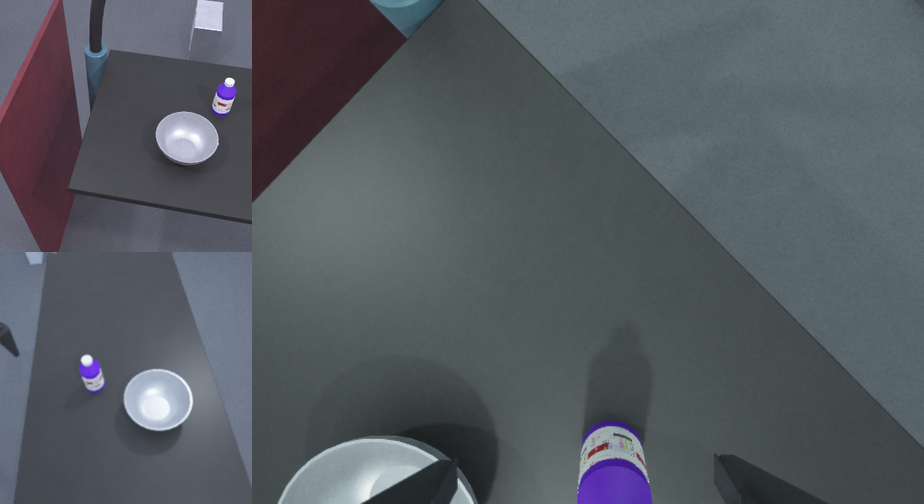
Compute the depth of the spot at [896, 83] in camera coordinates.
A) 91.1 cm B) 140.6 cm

B)

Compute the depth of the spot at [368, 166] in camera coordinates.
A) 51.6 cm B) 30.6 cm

A)

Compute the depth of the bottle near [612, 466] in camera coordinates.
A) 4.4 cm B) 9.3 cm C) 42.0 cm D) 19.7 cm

C)

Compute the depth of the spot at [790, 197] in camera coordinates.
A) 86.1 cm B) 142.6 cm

B)

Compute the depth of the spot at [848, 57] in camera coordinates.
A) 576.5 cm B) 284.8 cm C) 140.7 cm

C)

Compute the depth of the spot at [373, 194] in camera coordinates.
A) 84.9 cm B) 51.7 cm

B)

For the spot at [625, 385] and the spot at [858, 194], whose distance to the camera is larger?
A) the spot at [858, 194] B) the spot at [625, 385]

A)

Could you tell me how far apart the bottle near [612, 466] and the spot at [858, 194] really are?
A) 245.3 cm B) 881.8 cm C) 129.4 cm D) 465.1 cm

C)

